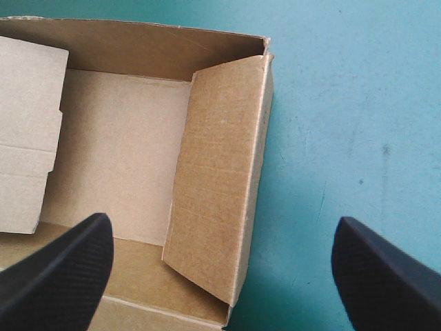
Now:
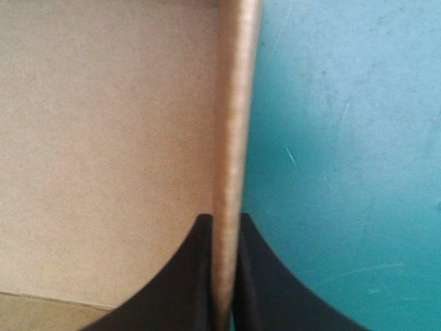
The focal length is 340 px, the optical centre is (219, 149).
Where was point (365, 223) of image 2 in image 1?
[323, 193]
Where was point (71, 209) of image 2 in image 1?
[167, 187]
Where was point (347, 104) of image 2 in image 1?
[308, 131]
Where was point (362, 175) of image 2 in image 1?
[319, 166]
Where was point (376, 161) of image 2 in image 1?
[325, 158]
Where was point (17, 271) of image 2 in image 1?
[130, 226]
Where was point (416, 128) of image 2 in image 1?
[342, 142]
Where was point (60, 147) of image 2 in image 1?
[167, 153]
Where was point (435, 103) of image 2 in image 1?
[349, 130]
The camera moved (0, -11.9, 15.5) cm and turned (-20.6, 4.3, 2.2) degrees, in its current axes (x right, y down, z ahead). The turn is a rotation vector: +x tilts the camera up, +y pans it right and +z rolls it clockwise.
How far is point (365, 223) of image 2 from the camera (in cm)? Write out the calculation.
In image 1: (323, 193)
Lens distortion: small
With the camera's turn undone = (323, 193) rotated by (20.6, -4.3, -2.2) degrees = (296, 66)
Shift in y = 66 - 223 = -157 px
Pixels from centre = 66 - 149 = -83 px
Depth = (focal length × move down - pixels from centre × move ahead) / shift = (340 × (-11.9) - (-83) × 15.5) / (-157) = (-4046 - (-1286.5)) / (-157) = -2759.5 / (-157) = 17.6 cm
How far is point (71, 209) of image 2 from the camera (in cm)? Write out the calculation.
In image 1: (167, 187)
Lens distortion: small
With the camera's turn undone = (167, 187) rotated by (20.6, -4.3, -2.2) degrees = (138, 65)
Shift in y = 65 - 209 = -144 px
Pixels from centre = 65 - 149 = -84 px
Depth = (focal length × move down - pixels from centre × move ahead) / shift = (340 × (-11.9) - (-84) × 15.5) / (-144) = (-4046 - (-1302)) / (-144) = -2744 / (-144) = 19.1 cm
